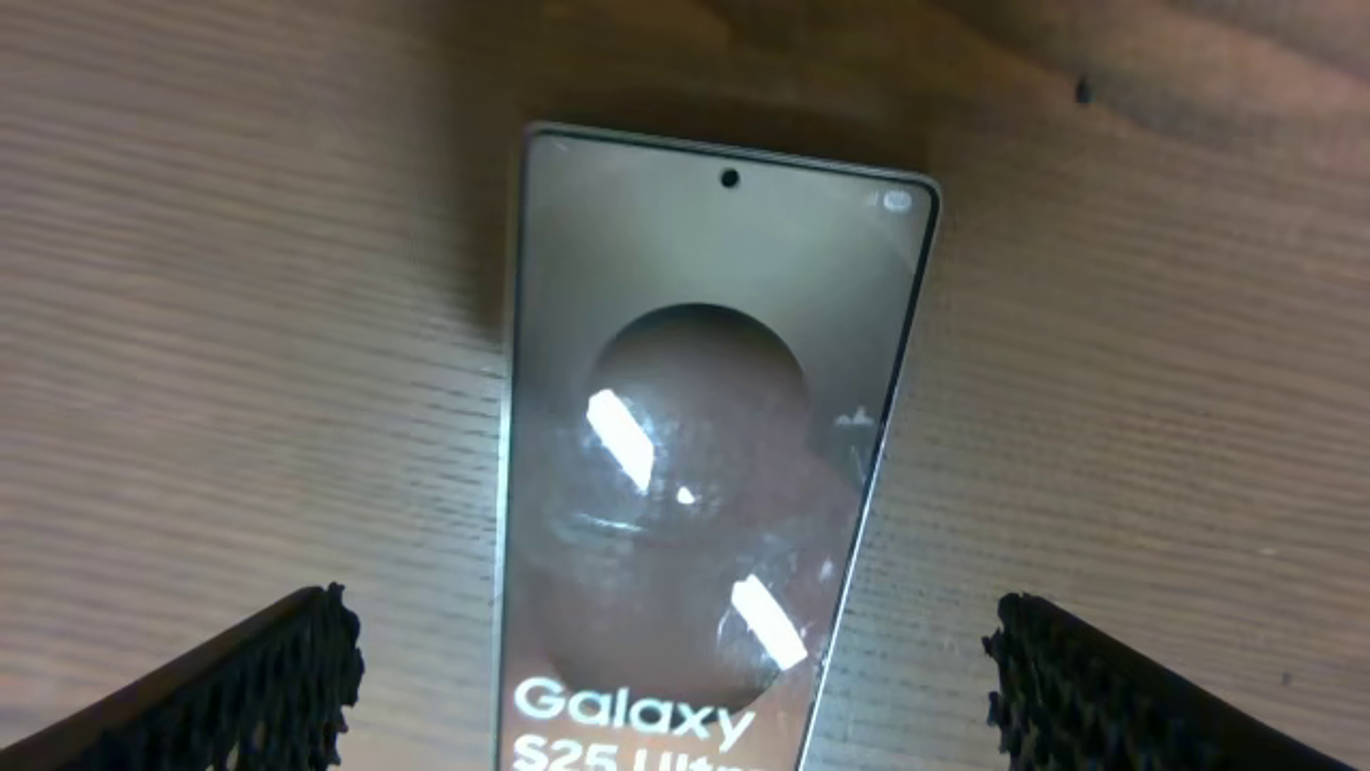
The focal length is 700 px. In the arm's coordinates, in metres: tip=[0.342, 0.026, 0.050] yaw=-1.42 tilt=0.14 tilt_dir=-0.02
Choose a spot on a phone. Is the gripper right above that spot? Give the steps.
Phone: pixel (720, 264)
Spot straight below the gripper: (680, 474)
Error right in the image ≈ 0.006 m
Error up in the image ≈ 0.043 m
Image right, in the arm's axes = (cos(yaw), sin(yaw)) = (cos(-1.42), sin(-1.42)) = (0.150, -0.989)
Image up, in the arm's axes = (-sin(yaw), cos(yaw)) = (0.989, 0.150)
Move = error right × image right + error up × image up = 0.006 × (0.150, -0.989) + 0.043 × (0.989, 0.150) = (0.043, 0.001) m
Target = tip + move = (0.342, 0.026) + (0.043, 0.001) = (0.385, 0.027) m
Distance to move = √(0.043² + 0.001²) = 0.043 m
Lined up (within 0.02 m)? 0.043 ≥ 0.02, so no
